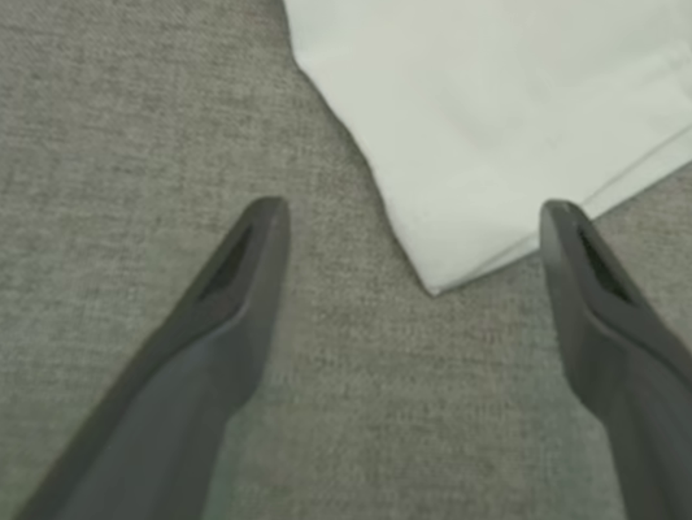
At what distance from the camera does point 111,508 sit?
0.217 ft

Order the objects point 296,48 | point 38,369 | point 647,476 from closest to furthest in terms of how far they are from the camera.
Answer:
point 647,476 → point 38,369 → point 296,48

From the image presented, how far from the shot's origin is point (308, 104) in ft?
0.388

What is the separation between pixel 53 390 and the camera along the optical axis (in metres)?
0.098

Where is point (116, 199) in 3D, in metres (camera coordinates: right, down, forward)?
(-0.038, -0.010, 0.107)

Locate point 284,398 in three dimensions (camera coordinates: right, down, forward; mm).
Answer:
(-9, 21, 102)

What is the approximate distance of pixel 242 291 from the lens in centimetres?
8.6

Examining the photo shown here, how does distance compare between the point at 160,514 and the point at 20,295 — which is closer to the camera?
the point at 160,514

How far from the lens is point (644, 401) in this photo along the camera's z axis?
0.071m

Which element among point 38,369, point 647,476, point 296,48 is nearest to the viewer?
point 647,476

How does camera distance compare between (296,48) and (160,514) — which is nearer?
(160,514)

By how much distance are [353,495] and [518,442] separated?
2.8cm

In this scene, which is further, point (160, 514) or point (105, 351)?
point (105, 351)

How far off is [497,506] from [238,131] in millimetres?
76

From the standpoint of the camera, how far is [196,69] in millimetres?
118

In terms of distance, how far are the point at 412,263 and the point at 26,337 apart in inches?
2.41

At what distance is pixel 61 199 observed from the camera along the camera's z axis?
0.348ft

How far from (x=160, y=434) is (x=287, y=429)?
0.102ft

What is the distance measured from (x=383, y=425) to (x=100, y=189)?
0.198 feet

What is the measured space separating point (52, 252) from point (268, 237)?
3.6cm

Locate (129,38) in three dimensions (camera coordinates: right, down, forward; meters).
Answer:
(-0.041, -0.042, 0.118)

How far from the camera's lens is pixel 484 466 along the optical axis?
10.3cm

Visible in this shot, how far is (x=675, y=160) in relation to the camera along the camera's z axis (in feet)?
0.409
